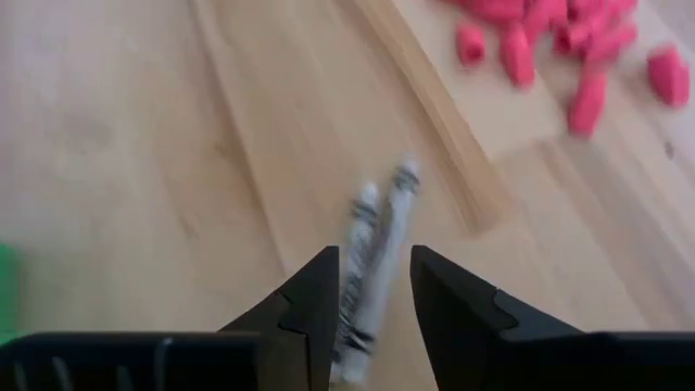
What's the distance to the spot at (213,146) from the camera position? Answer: Estimated at 157 millimetres.
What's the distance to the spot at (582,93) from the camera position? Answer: Estimated at 154 millimetres.
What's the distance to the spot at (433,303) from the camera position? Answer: Estimated at 87 millimetres.
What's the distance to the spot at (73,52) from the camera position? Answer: Estimated at 179 millimetres.
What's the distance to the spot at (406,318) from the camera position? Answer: Estimated at 129 millimetres.
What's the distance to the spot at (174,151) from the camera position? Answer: Estimated at 157 millimetres.
